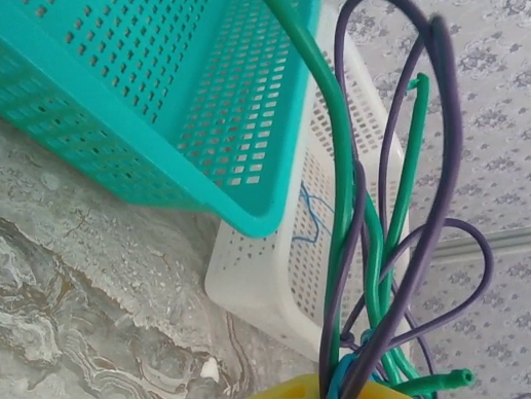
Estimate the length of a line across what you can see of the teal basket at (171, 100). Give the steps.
Real size: about 18.0 cm
Opposite edges: (4, 118), (301, 118)
Size in the image = 301 - 4 = 297 px
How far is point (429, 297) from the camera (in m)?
0.959
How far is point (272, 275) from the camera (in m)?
0.248
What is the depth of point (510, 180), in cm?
75.8
